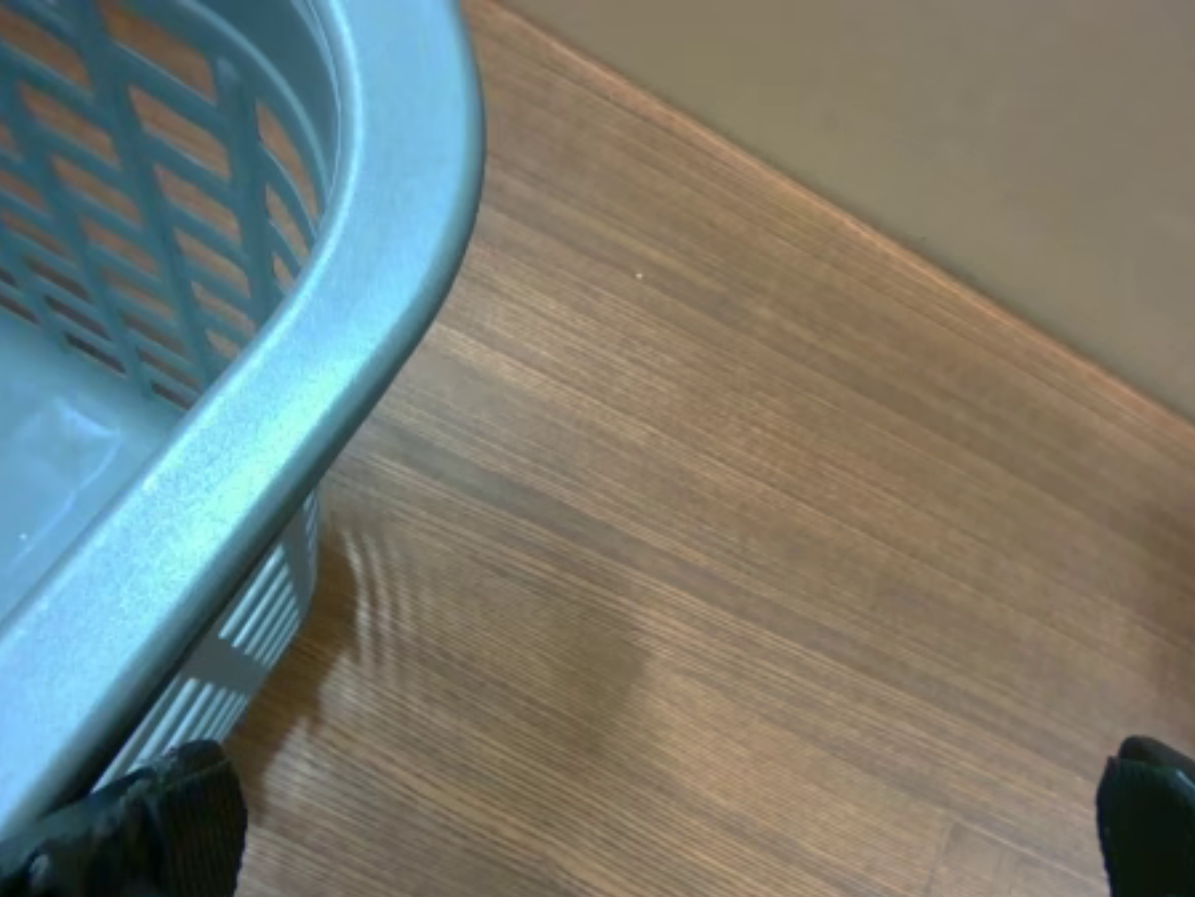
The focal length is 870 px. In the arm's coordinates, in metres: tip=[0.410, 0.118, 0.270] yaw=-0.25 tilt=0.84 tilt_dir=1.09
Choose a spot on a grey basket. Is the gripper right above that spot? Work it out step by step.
Grey basket: pixel (30, 190)
Spot straight below the gripper: (497, 795)
Error right in the image ≈ -0.154 m
Error up in the image ≈ 0.159 m
Image right, in the arm's axes = (cos(yaw), sin(yaw)) = (cos(-0.25), sin(-0.25)) = (0.969, -0.247)
Image up, in the arm's axes = (-sin(yaw), cos(yaw)) = (0.247, 0.969)
Move = error right × image right + error up × image up = -0.154 × (0.969, -0.247) + 0.159 × (0.247, 0.969) = (-0.110, 0.192) m
New position = tip + move = (0.410, 0.118) + (-0.110, 0.192) = (0.300, 0.310) m
Length of the move = √((-0.110)² + 0.192²) = 0.221 m
Lined up (within 0.02 m)? 0.221 ≥ 0.02, so no
